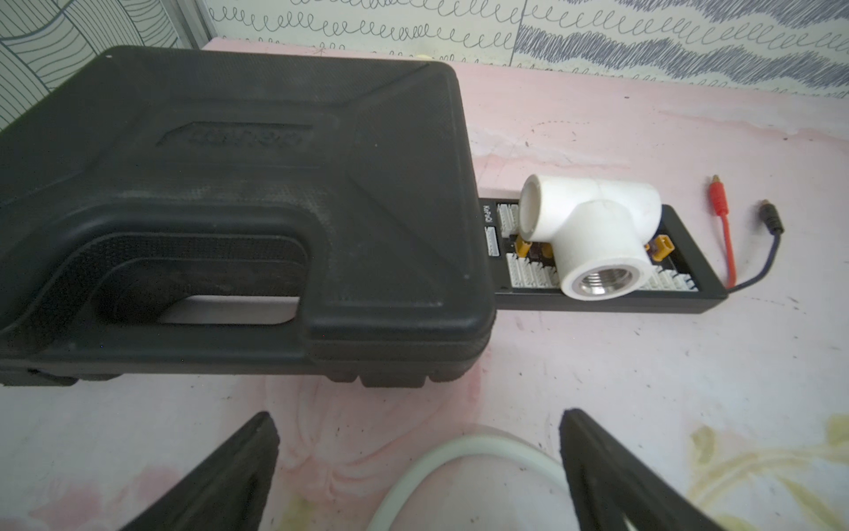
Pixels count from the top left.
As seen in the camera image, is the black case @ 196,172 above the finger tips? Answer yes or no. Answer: Yes.
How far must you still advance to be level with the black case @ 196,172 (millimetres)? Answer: About 67 mm along the axis.
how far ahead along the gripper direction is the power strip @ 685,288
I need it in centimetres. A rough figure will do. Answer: Around 8 cm to go.
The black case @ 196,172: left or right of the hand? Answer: I'd say left.
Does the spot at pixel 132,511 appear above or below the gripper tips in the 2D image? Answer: The spot at pixel 132,511 appears below the gripper tips in the 2D image.
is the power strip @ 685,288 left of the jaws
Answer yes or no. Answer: no
